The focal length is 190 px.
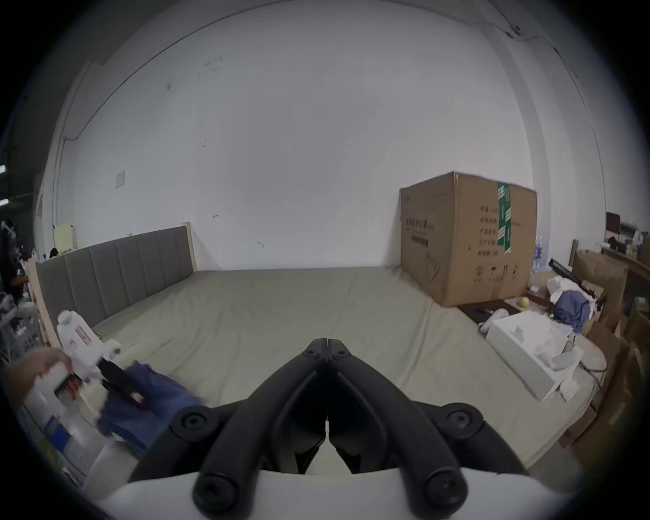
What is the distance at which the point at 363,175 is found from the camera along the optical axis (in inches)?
43.28

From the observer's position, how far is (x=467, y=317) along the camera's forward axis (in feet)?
1.75

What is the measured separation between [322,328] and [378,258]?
0.77m

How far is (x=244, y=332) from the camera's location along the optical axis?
1.765 feet

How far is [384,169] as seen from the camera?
108.0 centimetres

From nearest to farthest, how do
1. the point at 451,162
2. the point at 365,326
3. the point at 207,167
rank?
the point at 365,326 < the point at 451,162 < the point at 207,167

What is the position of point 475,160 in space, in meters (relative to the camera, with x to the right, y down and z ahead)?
(1.082, -0.712, 0.981)

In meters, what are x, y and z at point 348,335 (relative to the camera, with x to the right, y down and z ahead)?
(0.069, 0.216, 0.523)

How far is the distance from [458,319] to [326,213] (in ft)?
3.01

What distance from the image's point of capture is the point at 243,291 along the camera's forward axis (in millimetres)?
865

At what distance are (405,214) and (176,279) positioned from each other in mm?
1527

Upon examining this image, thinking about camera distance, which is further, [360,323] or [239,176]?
[239,176]

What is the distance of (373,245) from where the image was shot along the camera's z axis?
1199mm

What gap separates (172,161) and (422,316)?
1923mm

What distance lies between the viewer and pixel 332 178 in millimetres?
1115

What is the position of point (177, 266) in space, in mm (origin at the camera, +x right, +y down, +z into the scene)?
(-998, 45, 1065)

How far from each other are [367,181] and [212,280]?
1.11 m

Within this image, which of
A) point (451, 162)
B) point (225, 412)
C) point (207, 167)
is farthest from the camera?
point (207, 167)

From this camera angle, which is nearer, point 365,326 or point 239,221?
point 365,326

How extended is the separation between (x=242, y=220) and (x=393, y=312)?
107.6 cm

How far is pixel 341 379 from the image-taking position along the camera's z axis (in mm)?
73

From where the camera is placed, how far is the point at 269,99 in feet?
3.24
